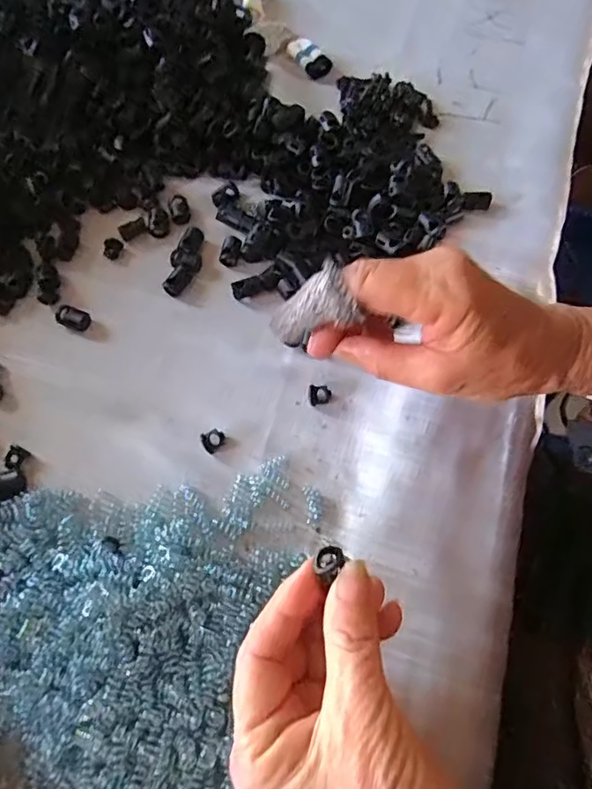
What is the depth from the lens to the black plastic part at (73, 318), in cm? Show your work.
Edges: (54, 311), (90, 325)
Actual size parallel to the image plane ≈ 2.6 cm
Size in the image = sqrt((90 - 54)^2 + (325 - 311)^2) = 39 px
Focal length ≈ 540 px
Depth = focal length * actual size / size in the image = 540 * 2.6 / 39 = 36.0 cm
